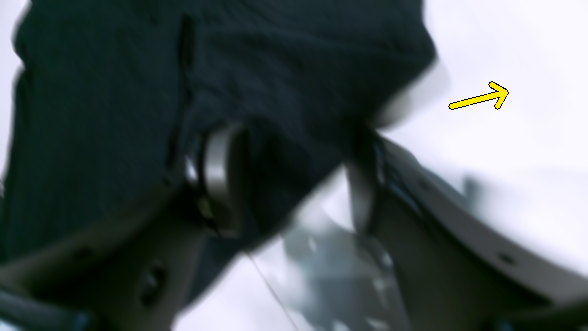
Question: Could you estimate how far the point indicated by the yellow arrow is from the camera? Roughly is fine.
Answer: Approx. 12 cm.

